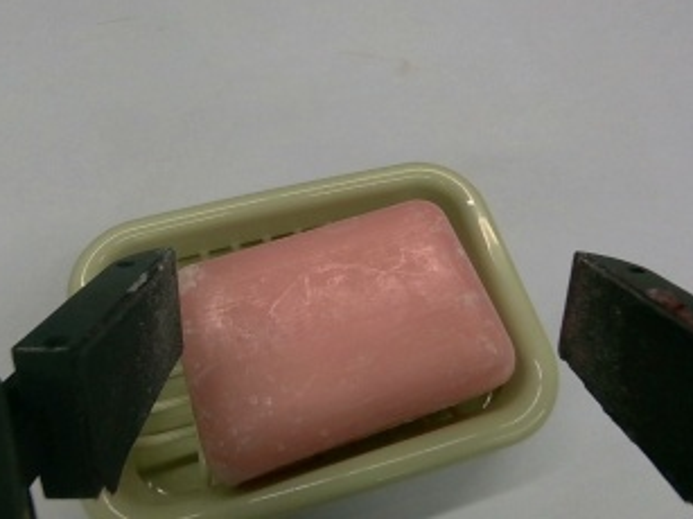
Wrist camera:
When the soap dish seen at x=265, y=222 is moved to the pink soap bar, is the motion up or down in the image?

down

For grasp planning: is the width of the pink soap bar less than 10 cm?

yes

